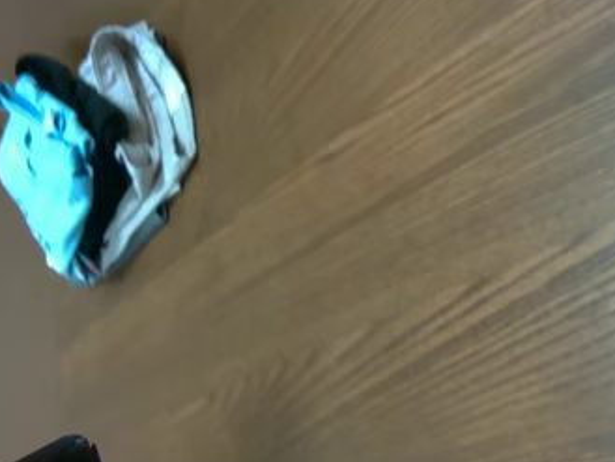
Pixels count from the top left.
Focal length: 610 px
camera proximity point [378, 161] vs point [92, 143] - point [378, 161]
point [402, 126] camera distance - 463 mm
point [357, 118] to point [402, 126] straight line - 54 mm
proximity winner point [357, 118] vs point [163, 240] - point [357, 118]
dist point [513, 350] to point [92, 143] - 538 mm
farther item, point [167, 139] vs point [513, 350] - point [167, 139]
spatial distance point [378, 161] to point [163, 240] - 377 mm
